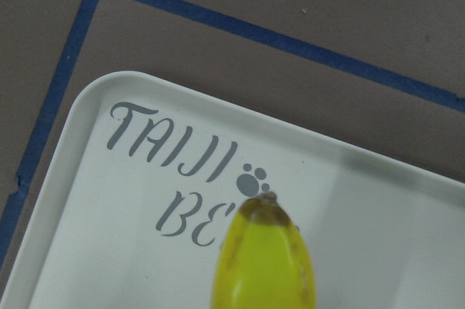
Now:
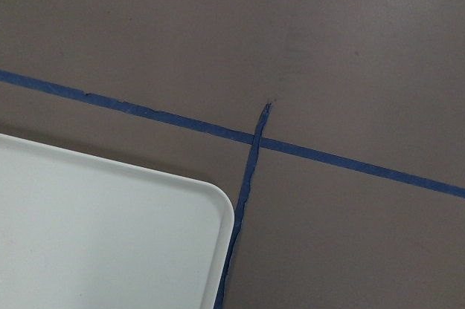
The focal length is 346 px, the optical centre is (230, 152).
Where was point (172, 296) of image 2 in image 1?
out of view
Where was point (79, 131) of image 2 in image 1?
[453, 153]
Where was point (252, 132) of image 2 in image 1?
out of view
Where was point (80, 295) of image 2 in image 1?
out of view
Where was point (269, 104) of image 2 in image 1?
out of view
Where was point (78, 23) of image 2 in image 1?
out of view
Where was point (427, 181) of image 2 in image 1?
out of view
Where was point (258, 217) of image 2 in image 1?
out of view
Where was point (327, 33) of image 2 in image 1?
out of view
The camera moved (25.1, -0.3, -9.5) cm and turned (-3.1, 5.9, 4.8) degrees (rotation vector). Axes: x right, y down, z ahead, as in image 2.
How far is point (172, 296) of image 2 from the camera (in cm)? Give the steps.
In image 1: out of view, so can't triangulate
Depth by eye ≈ 32.5 cm
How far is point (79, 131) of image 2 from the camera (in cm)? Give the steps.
In image 1: (453, 153)
Lens distortion: small
Corrected for the turn = (453, 153) rotated by (3.1, -5.9, -4.8) degrees = (405, 119)
Disparity in x = 405 - 79 = 326 px
Pixels from centre = 405 - 230 = 175 px
Depth = (focal length × move right - pixels from centre × move ahead) / disparity = (346 × 25.1 - 175 × (-9.5)) / 326 = (8684.6 - (-1662.5)) / 326 = 10347.1 / 326 = 31.7 cm
